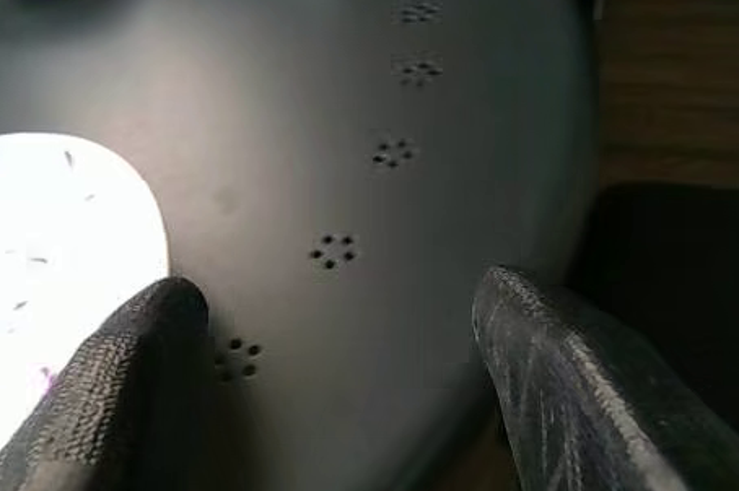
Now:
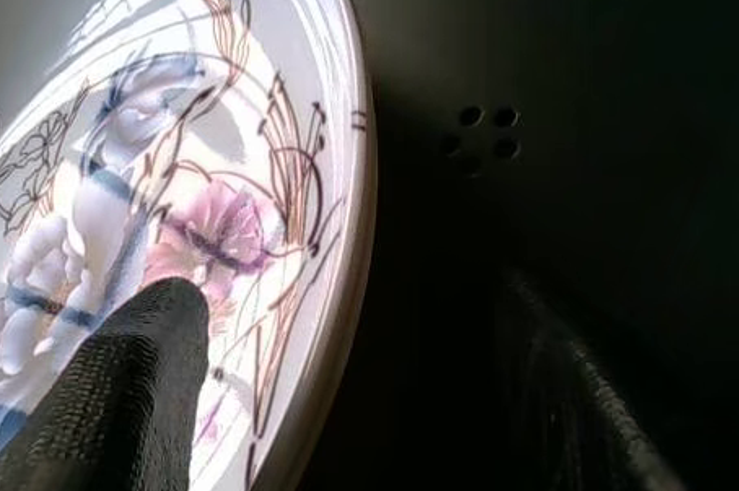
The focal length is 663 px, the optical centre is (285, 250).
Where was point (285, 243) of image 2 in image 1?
hidden
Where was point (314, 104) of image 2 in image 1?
hidden
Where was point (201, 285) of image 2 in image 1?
hidden
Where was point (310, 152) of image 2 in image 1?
hidden
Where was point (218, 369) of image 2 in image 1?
hidden
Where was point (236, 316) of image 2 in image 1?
hidden
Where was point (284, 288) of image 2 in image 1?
hidden
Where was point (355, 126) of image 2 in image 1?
hidden
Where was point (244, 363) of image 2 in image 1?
hidden
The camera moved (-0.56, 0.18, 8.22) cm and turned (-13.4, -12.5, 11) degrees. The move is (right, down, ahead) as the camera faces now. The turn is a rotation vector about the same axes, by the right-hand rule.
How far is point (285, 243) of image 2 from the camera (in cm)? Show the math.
Same point in image 1: hidden, so can't triangulate
Depth by eye ≈ 12.9 cm
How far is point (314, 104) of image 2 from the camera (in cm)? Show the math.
Same point in image 1: hidden, so can't triangulate
Depth by eye ≈ 12.7 cm
